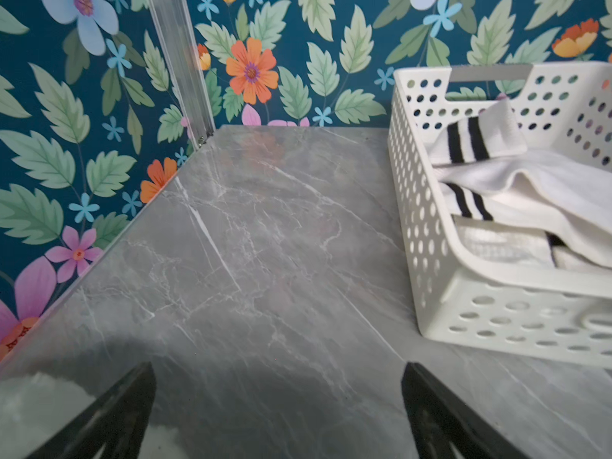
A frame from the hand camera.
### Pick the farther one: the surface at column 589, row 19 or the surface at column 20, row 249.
surface at column 589, row 19

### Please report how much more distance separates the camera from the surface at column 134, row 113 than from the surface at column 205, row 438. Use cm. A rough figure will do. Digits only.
19

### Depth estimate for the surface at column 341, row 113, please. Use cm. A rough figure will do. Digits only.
43

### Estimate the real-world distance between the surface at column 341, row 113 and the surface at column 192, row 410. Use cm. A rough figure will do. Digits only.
42

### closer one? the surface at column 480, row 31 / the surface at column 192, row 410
surface at column 192, row 410

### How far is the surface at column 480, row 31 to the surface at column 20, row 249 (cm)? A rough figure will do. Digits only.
57

